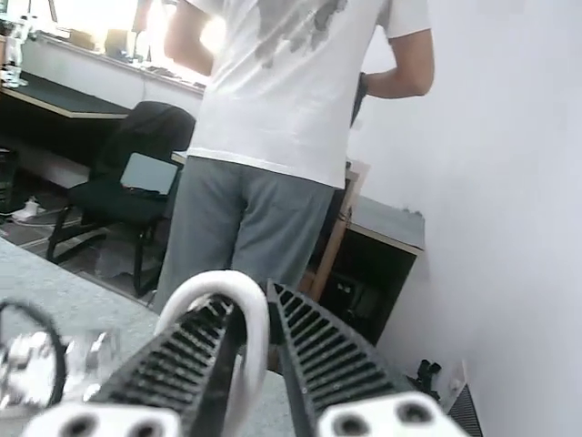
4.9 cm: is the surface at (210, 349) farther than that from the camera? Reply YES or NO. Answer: YES
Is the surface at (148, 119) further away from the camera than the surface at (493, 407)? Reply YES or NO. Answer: YES
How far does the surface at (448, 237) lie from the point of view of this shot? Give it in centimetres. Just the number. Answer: 156.1
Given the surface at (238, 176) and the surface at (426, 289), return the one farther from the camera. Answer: surface at (426, 289)
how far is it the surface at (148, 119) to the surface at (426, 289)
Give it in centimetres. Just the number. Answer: 137.3
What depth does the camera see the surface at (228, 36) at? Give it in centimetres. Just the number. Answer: 80.8
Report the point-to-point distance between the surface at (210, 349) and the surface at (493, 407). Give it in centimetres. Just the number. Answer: 124.7
